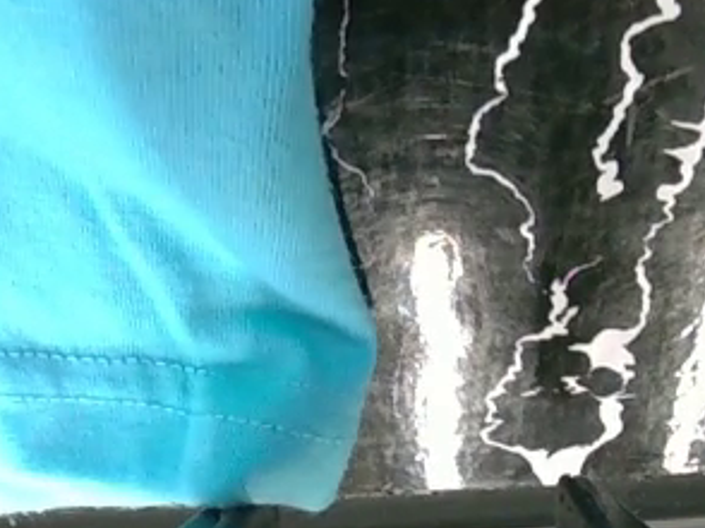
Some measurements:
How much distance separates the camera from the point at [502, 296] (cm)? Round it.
About 13 centimeters.
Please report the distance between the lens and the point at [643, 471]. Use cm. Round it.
The camera is 16 centimeters from the point at [643, 471].
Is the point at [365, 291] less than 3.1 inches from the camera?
No.
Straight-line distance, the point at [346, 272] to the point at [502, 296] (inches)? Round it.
Somewhere around 1 inch.
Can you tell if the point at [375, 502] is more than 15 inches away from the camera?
No.
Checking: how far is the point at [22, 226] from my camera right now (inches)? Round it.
About 5 inches.
